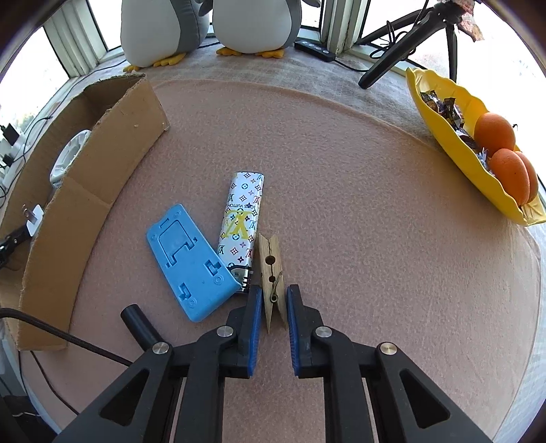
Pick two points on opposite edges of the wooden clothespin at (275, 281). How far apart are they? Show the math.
True span ≈ 1.4 cm
Edges: (261, 283), (284, 281)
Apparent span = √((284 - 261)² + (283 - 281)²) = 23 px
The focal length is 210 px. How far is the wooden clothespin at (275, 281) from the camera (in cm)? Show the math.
Depth = focal length · true span / apparent span = 210 · 1.4 / 23 = 12.8 cm
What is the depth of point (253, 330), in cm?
7.9
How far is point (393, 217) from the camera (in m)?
0.143
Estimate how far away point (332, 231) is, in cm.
14.0
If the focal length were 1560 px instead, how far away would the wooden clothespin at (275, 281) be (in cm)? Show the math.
Depth = focal length · true span / apparent span = 1560 · 1.4 / 23 = 95.0 cm
